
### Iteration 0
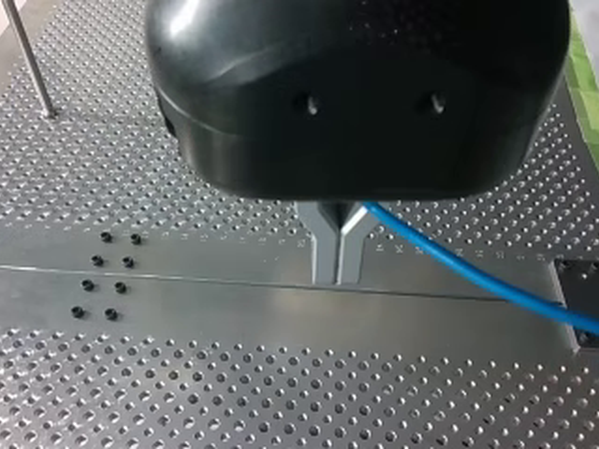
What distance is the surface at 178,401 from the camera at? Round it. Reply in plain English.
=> The camera's distance to the surface at 178,401 comes out to 0.46 meters.
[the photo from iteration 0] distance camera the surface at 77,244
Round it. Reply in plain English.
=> The surface at 77,244 is at a depth of 0.57 meters.

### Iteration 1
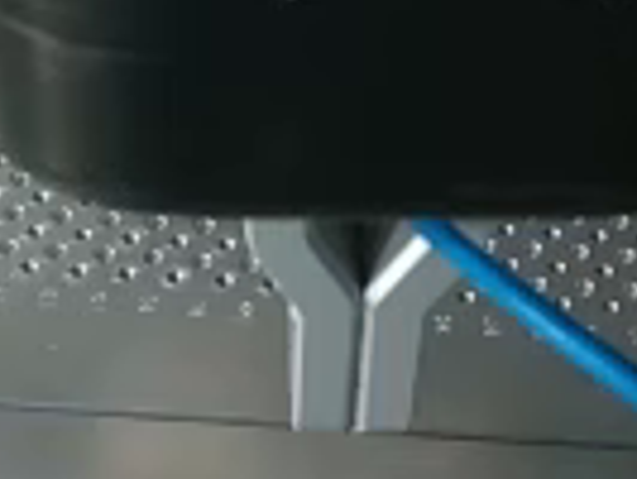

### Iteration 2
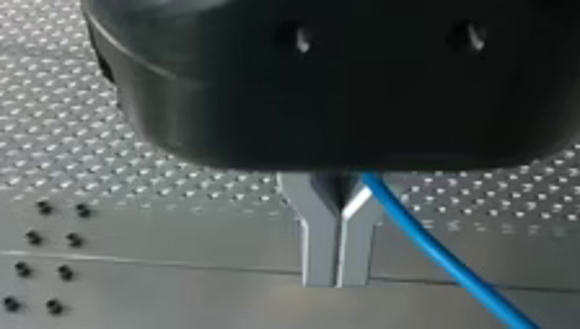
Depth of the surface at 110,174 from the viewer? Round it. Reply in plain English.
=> From the look of it, the surface at 110,174 is 0.63 meters from the camera.
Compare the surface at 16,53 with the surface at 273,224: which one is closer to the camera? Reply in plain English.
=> Between the surface at 16,53 and the surface at 273,224, the one that comes first in depth is the surface at 273,224.
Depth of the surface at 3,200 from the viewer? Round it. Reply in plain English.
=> The surface at 3,200 is at a depth of 0.61 meters.

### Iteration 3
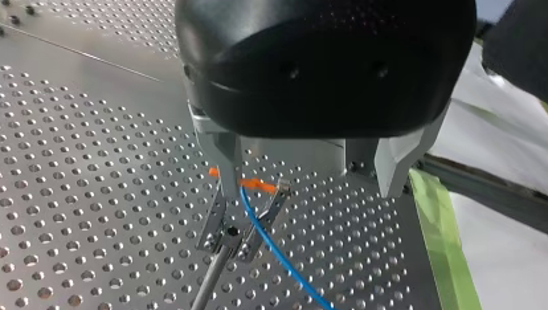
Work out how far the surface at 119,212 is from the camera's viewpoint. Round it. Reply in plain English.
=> The surface at 119,212 sits 0.34 meters from the camera.
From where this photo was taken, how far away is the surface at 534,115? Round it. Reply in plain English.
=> Measured from the camera, the surface at 534,115 is 0.83 meters away.
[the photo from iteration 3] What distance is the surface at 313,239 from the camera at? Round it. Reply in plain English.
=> Along the camera's viewing axis, the surface at 313,239 is 0.39 meters out.
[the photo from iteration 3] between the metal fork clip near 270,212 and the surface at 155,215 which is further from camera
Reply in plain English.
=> Of the metal fork clip near 270,212 and the surface at 155,215, the more distant from the viewpoint is the surface at 155,215.

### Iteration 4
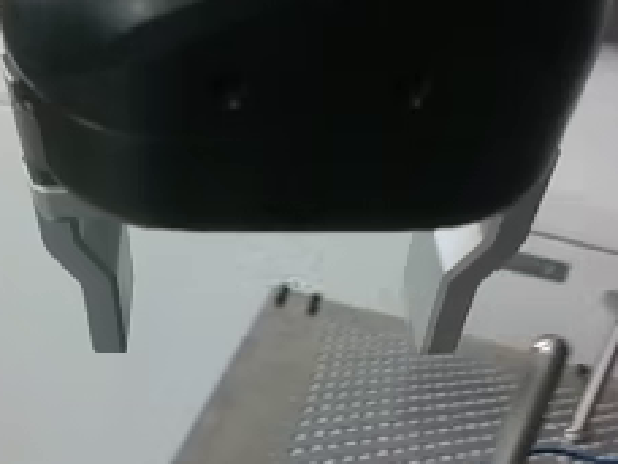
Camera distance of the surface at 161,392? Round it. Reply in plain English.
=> The z-distance from the camera to the surface at 161,392 is 1.32 meters.
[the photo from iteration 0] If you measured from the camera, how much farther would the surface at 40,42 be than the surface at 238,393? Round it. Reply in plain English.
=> The camera's distance to the surface at 40,42 is greater than its distance to the surface at 238,393 by 0.35 meters.
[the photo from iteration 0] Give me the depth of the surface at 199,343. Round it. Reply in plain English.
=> The surface at 199,343 is at a depth of 0.50 meters.
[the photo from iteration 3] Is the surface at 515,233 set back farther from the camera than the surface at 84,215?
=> Yes.
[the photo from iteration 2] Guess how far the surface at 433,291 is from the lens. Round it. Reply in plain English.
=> From the lens, the surface at 433,291 is about 0.56 meters away.
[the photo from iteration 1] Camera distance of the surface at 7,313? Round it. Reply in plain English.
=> The camera's distance to the surface at 7,313 comes out to 0.57 meters.
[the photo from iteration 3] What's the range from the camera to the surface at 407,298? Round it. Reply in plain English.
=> The photo places the surface at 407,298 at a depth of 0.37 meters.
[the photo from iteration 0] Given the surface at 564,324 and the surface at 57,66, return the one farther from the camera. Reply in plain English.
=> Between the surface at 564,324 and the surface at 57,66, the object deeper in the scene is the surface at 57,66.
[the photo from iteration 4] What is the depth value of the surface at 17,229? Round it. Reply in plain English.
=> The distance from the camera to the surface at 17,229 is 1.28 meters.
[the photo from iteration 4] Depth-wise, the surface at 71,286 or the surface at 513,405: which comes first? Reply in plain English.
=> From the camera's viewpoint, the closer of the surface at 71,286 and the surface at 513,405 is the surface at 513,405.
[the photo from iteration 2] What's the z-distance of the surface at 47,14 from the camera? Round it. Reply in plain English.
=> The surface at 47,14 sits 0.78 meters from the camera.
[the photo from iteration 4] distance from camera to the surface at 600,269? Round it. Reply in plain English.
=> The distance from the camera to the surface at 600,269 is 1.20 meters.
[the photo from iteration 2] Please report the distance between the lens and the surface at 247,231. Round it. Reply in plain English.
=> Relative to the camera, the surface at 247,231 sits at a depth of 0.60 meters.
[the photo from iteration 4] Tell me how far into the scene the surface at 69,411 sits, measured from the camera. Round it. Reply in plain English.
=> Relative to the camera, the surface at 69,411 sits at a depth of 1.35 meters.
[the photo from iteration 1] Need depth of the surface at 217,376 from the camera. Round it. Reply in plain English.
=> Measured from the camera, the surface at 217,376 is 0.56 meters away.
